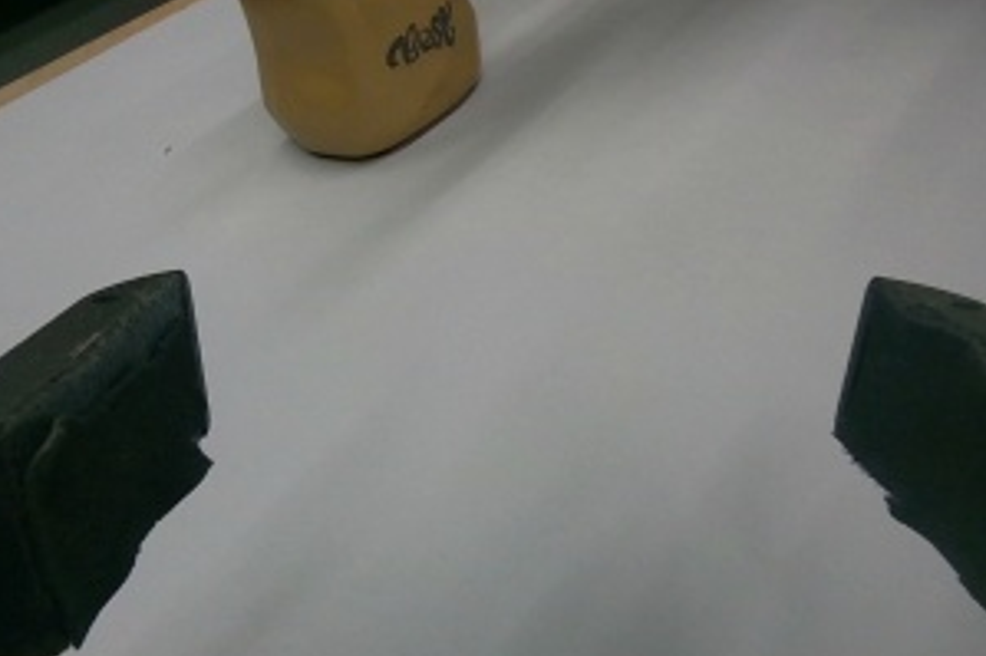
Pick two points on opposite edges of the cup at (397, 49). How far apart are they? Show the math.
Physical size ≈ 8.0 cm
Endpoints: (255, 49), (479, 49)
Size in the image = 479 - 255 = 224 px
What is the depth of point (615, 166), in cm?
22.7
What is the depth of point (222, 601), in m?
0.146
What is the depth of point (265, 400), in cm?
18.5
